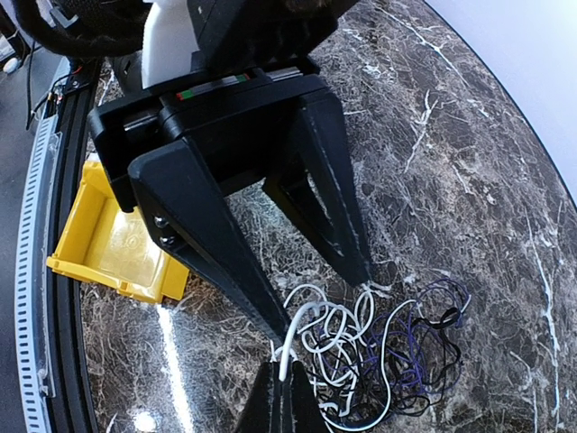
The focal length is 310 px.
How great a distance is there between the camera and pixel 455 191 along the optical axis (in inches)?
13.54

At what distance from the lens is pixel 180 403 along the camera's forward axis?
0.27m

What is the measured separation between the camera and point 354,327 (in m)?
0.29

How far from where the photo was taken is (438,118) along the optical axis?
1.281 ft

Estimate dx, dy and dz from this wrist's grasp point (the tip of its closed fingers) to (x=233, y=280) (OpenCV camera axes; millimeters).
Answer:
(-16, -31, 8)

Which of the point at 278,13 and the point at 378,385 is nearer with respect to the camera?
the point at 278,13

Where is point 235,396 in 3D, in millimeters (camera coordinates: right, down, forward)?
(-44, 177, 269)

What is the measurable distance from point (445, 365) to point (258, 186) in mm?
291

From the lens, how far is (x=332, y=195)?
117 mm

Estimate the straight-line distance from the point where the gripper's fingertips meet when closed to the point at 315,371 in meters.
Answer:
0.21

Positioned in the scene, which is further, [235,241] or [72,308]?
[72,308]

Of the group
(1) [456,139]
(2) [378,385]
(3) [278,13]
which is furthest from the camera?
(1) [456,139]

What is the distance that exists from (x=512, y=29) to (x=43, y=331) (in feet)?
2.80

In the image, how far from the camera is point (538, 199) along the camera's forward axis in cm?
33.3

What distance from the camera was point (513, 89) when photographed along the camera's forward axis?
42.3cm

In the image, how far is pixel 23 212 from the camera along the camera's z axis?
0.36 m

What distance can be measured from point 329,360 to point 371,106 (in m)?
0.33

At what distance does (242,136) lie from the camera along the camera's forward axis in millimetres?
121

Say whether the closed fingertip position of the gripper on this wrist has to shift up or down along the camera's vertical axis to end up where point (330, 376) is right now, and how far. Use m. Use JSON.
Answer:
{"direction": "down", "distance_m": 0.103}

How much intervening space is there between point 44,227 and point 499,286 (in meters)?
0.60

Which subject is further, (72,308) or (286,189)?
(72,308)

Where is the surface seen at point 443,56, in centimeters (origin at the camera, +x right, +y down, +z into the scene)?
(29.1, -28.7, 44.9)

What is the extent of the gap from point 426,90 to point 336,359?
398 millimetres

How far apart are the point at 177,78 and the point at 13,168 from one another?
521mm

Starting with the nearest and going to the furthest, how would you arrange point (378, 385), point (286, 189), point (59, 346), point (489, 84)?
point (286, 189) → point (378, 385) → point (59, 346) → point (489, 84)

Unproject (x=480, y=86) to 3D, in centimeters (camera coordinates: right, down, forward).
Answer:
(34.3, -22.4, 41.9)

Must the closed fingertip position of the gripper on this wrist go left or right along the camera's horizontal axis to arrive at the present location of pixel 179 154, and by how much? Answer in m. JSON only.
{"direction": "left", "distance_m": 0.032}
